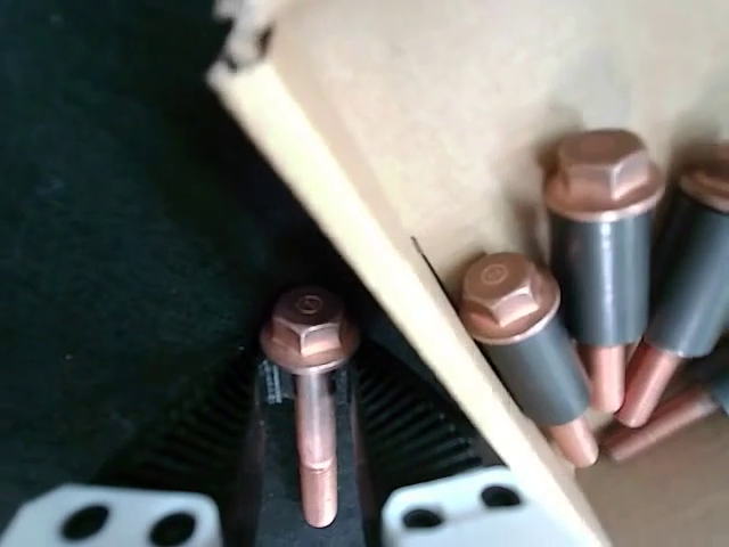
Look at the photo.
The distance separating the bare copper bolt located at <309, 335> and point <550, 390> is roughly 5.1 cm.
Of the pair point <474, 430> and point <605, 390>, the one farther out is point <605, 390>.
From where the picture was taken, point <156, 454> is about 8.1 cm away.
